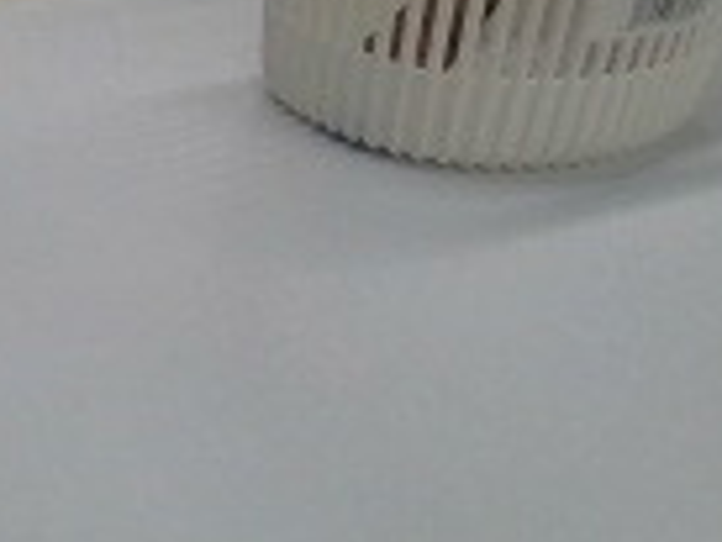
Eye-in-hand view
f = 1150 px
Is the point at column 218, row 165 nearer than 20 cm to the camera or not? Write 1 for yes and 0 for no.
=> 0
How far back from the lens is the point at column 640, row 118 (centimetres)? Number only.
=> 36.1
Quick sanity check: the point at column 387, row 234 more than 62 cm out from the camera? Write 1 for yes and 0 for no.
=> 0
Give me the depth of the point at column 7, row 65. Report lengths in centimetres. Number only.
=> 37.5
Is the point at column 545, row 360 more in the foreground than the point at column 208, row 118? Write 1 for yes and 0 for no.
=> 1
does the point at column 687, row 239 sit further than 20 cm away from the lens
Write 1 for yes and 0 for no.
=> 1
